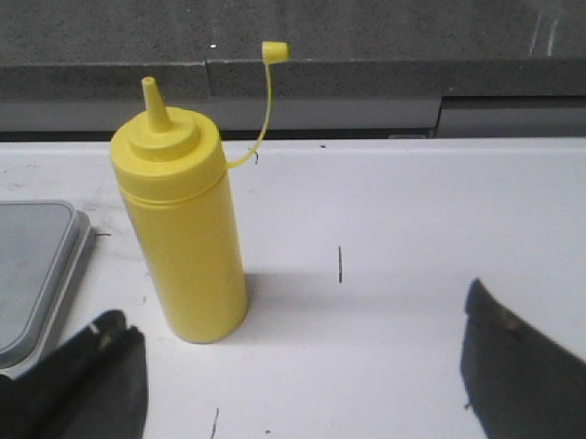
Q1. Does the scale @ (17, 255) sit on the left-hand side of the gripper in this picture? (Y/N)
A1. Y

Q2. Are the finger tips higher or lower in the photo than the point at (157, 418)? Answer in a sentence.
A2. In the photo, the finger tips appear higher than the point at (157, 418).

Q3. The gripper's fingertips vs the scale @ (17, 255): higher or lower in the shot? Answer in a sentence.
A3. In the shot, the gripper's fingertips appear lower than the scale @ (17, 255).

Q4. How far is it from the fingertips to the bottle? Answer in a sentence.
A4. The gap from the gripper tips to the bottle is around 18.1 centimetres.

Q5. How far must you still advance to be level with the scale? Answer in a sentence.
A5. The approach-axis offset between the TCP and the scale is 26.6 centimetres.

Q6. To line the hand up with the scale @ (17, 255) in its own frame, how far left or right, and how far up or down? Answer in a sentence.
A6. The sideways and vertical offset from the gripper's axis to the scale @ (17, 255) is 21.1 centimetres to the left and 11.1 centimetres down.

